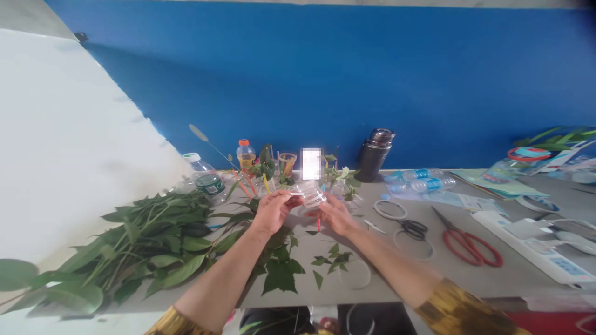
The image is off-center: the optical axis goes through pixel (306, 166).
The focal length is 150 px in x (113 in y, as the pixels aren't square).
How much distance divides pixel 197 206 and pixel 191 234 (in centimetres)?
10.6

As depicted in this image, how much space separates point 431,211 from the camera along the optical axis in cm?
46.0

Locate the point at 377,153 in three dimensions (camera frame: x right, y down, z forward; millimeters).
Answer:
(237, -59, 490)

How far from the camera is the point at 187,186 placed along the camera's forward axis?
0.48 meters

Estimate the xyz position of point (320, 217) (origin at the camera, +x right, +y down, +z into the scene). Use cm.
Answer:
(3.8, 18.4, 39.8)

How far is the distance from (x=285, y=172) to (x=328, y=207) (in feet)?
0.98

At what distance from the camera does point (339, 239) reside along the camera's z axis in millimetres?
375

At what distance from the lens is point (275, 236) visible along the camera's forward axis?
1.237 ft

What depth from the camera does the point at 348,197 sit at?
1.342 ft

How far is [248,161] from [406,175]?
628mm

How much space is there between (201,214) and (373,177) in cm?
59.9

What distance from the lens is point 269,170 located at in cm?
43.5

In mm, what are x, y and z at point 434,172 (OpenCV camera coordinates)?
(505, 32, 580)

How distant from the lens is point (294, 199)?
0.35m

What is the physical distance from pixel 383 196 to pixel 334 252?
29.2 cm

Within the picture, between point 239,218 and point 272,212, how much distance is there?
183mm

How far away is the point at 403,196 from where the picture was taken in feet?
1.70

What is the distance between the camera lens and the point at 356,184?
0.58m
